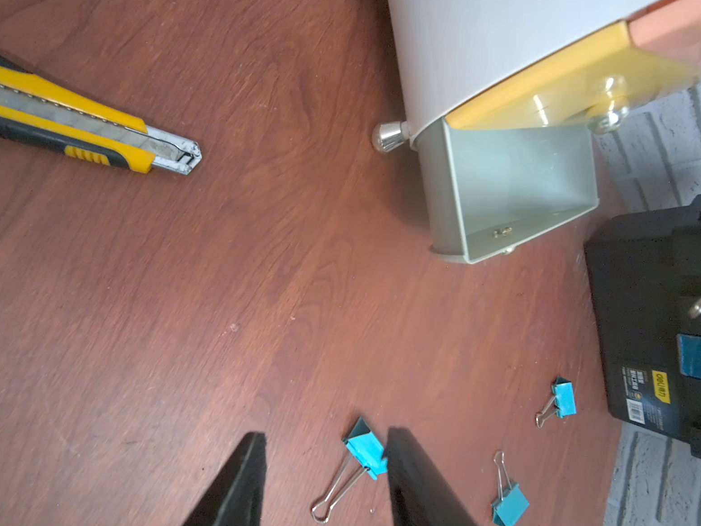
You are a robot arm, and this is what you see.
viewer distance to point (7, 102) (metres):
0.13
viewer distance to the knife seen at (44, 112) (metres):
0.14
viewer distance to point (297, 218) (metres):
0.23
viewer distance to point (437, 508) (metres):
0.06
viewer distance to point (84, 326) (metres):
0.16
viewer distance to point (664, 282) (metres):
0.46
